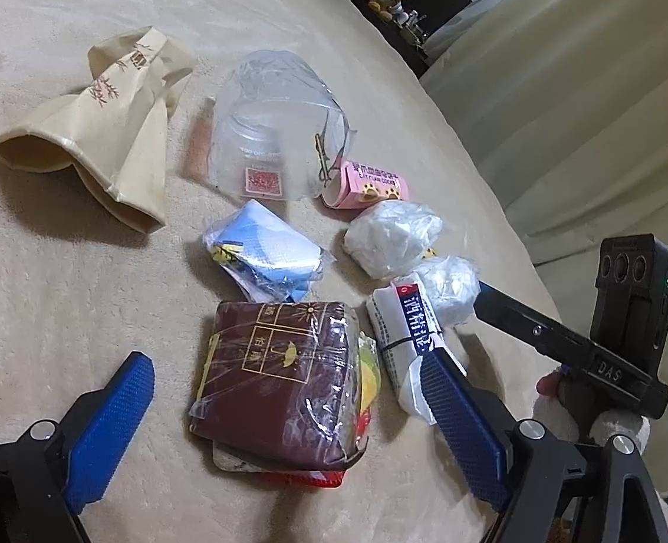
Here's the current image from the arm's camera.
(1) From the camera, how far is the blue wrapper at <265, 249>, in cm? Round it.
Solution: About 15 cm
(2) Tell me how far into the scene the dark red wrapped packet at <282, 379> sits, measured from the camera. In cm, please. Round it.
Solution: About 11 cm
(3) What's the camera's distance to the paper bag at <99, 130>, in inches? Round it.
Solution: About 3 in
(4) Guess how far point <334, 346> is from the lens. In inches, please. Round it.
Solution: About 5 in
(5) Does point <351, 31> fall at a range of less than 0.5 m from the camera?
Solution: No
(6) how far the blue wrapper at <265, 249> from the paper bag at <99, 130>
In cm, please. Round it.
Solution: About 8 cm
